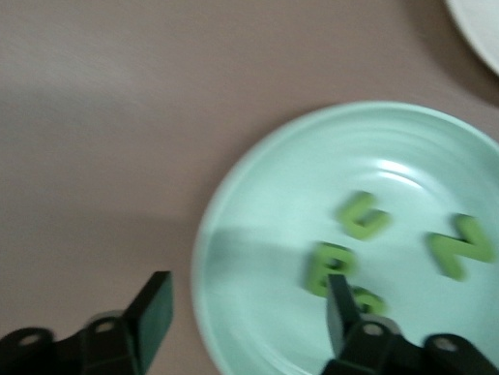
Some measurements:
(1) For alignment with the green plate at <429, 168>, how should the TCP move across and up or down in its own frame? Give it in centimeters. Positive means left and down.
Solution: [-10, -5]
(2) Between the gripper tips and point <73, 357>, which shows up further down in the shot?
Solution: point <73, 357>
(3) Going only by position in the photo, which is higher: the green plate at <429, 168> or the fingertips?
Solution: the green plate at <429, 168>
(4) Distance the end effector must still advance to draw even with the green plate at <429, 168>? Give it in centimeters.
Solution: 6
